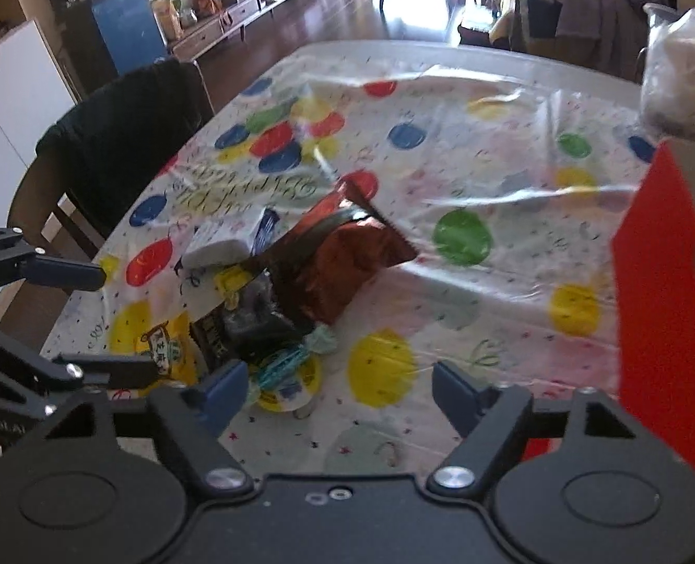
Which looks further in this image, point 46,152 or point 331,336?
point 46,152

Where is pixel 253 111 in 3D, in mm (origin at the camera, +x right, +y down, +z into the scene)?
(-114, -207, 433)

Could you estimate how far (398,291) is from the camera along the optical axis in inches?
10.37

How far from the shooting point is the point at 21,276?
16.7 centimetres

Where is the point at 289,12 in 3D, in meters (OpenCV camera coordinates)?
(-0.555, -2.585, 3.065)

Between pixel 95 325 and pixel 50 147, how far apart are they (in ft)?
1.224

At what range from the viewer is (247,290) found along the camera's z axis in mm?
229

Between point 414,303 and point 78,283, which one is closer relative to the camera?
point 78,283

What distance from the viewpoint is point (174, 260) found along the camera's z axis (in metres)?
0.306

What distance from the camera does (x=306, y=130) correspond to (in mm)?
387

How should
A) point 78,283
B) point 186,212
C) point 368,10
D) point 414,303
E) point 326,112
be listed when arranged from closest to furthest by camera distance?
point 78,283 < point 414,303 < point 186,212 < point 326,112 < point 368,10

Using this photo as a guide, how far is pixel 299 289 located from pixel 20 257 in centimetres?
17.5

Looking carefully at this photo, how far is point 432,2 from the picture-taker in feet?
9.511

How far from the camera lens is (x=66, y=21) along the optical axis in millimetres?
1342

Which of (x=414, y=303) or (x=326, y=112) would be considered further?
(x=326, y=112)

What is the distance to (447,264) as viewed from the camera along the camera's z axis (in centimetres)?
27.3

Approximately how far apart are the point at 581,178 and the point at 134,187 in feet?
2.101

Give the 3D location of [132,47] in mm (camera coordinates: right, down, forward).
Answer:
(-1192, -1299, 1629)

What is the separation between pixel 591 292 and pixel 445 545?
259mm

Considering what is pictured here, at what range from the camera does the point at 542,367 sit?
219mm

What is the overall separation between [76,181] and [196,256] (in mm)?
415

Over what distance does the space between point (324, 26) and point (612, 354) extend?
10.842ft

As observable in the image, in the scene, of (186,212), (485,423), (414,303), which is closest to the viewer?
(485,423)
